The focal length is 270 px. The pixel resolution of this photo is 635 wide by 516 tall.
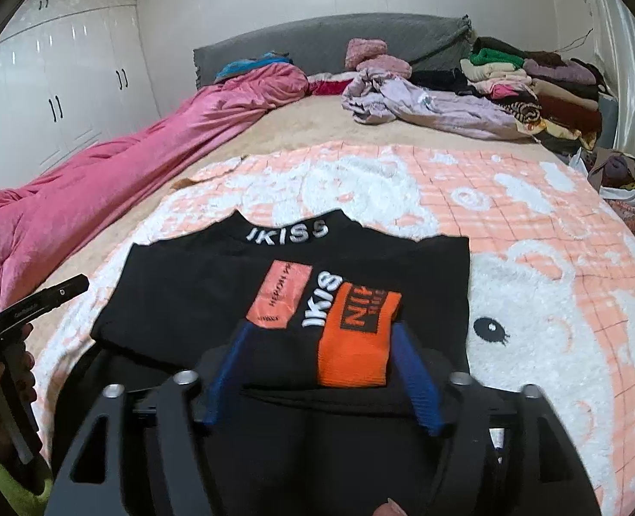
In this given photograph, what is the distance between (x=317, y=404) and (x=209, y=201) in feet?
1.290

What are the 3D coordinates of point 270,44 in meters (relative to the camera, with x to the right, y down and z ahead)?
(-0.365, -1.599, 1.473)

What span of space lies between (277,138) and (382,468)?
2.539 feet

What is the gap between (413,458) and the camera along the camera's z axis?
122 mm

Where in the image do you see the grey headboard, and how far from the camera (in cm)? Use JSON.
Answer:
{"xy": [326, 41], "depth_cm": 139.9}

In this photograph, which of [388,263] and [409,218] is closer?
[388,263]

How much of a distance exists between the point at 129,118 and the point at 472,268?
9.464 ft

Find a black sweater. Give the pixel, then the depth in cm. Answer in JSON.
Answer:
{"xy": [222, 291], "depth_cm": 24.2}

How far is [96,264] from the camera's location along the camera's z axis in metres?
0.358

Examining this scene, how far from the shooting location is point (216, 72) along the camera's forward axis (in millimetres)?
1643

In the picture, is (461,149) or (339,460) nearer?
(339,460)

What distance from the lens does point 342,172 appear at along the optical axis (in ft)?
1.437

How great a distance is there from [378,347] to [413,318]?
0.040m

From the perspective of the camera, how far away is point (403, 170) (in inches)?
16.60

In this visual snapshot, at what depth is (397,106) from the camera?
0.698 m

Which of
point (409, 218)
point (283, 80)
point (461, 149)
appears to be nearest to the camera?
point (409, 218)

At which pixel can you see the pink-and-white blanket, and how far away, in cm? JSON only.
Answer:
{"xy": [541, 278], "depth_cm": 20.7}

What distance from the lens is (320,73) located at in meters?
1.410

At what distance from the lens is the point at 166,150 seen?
624 millimetres

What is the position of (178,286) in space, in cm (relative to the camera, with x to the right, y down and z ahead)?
(-14.3, 3.0, 24.6)
